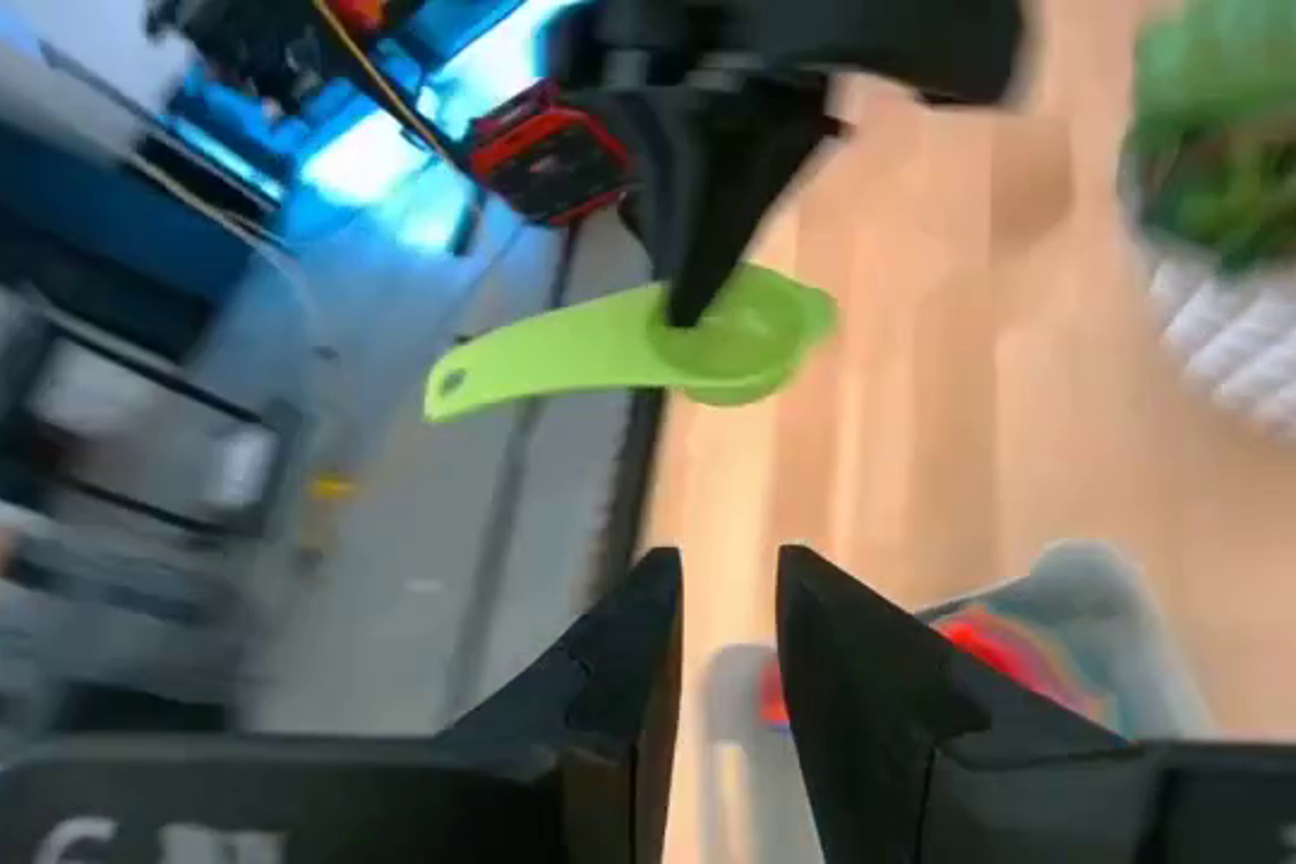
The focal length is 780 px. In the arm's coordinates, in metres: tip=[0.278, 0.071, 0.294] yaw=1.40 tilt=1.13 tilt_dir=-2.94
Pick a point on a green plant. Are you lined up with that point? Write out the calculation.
Green plant: at (1273, 128)
Spot straight below the gripper: (1157, 863)
Offset right in the picture ≈ 0.125 m
Offset up in the picture ≈ 0.172 m
Picture right, in the arm's axes = (cos(yaw), sin(yaw)) = (cos(1.40), sin(1.40)) = (0.170, 0.985)
Picture up, in the arm's axes = (-sin(yaw), cos(yaw)) = (-0.985, 0.170)
Move = offset right × picture right + offset up × picture up = 0.125 × (0.170, 0.985) + 0.172 × (-0.985, 0.170) = (-0.148, 0.152) m
New position = tip + move = (0.278, 0.071) + (-0.148, 0.152) = (0.130, 0.223) m
Length of the move = √((-0.148)² + 0.152²) = 0.212 m
Lined up (within 0.02 m)? 0.212 ≥ 0.02, so no
